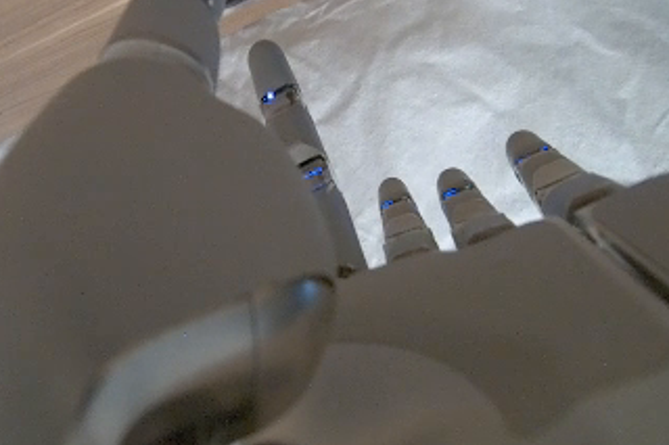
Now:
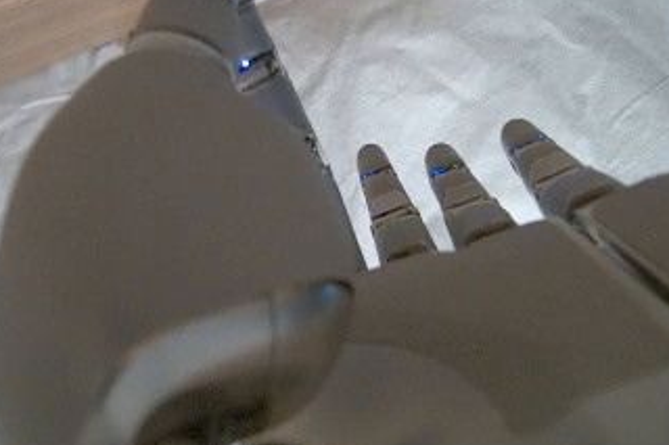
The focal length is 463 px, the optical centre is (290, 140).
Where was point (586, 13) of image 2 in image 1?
[619, 18]
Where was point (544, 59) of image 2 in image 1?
[578, 66]
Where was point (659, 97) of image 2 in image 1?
out of view
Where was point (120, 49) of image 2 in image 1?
hidden
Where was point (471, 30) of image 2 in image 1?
[501, 41]
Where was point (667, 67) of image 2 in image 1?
out of view
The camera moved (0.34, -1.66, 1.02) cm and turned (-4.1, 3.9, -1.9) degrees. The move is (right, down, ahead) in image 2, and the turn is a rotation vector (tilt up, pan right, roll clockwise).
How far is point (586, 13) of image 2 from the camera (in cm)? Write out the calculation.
Match in image 1: (619, 18)
Lens distortion: small, but non-square pixels can throw off triangulation
Depth by eye ≈ 44.0 cm
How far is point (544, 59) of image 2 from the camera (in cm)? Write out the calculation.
Match in image 1: (578, 66)
Lens distortion: small, but non-square pixels can throw off triangulation
Depth by eye ≈ 43.8 cm
